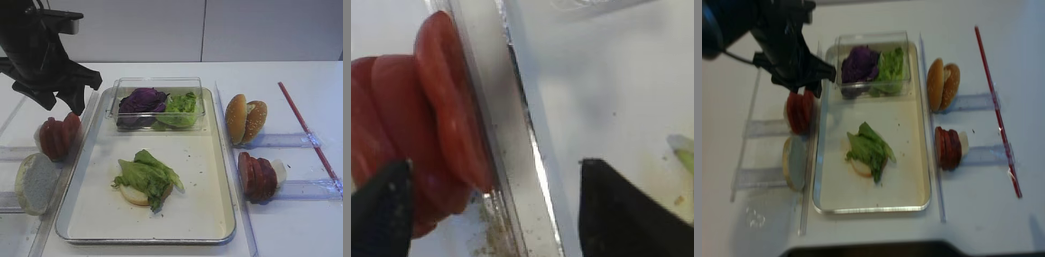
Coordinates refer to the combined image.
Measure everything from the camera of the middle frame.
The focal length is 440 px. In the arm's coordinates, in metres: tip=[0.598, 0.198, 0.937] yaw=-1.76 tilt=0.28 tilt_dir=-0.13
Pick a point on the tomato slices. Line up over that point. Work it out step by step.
Tomato slices: at (415, 132)
Going straight down, the gripper lands at: (496, 123)
Offset right in the image ≈ -0.031 m
Offset up in the image ≈ 0.007 m (as if seen from straight overhead; perspective puts the point's pixel below the landing spot)
Image right, in the arm's axes = (cos(yaw), sin(yaw)) = (cos(-1.76), sin(-1.76)) = (-0.188, -0.982)
Image up, in the arm's axes = (-sin(yaw), cos(yaw)) = (0.982, -0.188)
Move = offset right × image right + offset up × image up = -0.031 × (-0.188, -0.982) + 0.007 × (0.982, -0.188) = (0.013, 0.029) m
Target = tip + move = (0.598, 0.198) + (0.013, 0.029) = (0.611, 0.227) m
Length of the move = √(0.013² + 0.029²) = 0.032 m
Lined up to begin with (within 0.02 m)? 0.032 ≥ 0.02, so no
